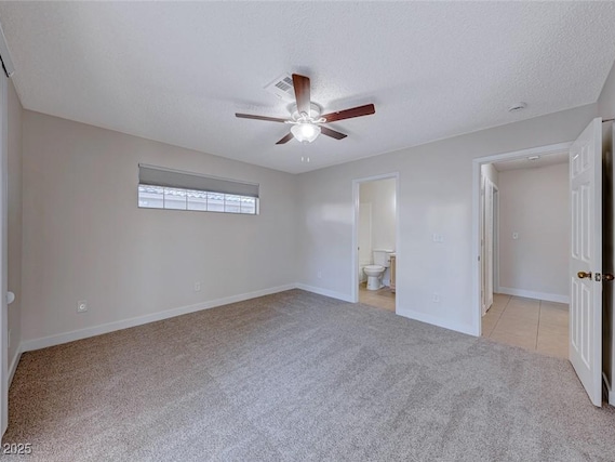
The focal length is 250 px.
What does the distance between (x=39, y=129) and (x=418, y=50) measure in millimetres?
3693

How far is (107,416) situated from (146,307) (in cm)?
187

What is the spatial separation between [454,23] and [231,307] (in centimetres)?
410

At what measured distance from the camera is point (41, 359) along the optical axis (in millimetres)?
2519

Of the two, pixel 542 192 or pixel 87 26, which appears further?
pixel 542 192

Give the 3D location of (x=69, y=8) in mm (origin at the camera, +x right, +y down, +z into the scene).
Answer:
(-1290, -1212, 1440)

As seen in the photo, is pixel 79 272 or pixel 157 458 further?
pixel 79 272

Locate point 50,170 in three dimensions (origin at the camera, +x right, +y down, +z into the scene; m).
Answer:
(-2.73, -0.64, 2.82)

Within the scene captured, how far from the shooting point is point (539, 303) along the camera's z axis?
13.6 feet

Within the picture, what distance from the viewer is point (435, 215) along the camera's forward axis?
3362 millimetres

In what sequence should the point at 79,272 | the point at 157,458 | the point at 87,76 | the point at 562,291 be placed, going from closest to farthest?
the point at 157,458 → the point at 87,76 → the point at 79,272 → the point at 562,291

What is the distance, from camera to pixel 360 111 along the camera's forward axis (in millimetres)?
2053

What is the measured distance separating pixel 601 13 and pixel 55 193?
4.64 metres

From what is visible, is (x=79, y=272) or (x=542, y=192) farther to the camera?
(x=542, y=192)

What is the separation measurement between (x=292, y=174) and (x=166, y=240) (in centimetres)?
267

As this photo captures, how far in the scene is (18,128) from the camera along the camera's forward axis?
99.7 inches

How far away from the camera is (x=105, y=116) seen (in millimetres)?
2800

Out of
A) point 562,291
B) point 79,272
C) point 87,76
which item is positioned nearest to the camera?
point 87,76

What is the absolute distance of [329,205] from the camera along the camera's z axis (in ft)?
15.5

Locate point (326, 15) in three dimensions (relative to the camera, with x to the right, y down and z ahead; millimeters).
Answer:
(114, -1202, 1421)

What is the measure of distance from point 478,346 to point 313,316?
6.55ft

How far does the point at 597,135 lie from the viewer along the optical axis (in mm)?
1724

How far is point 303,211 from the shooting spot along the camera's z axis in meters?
5.25
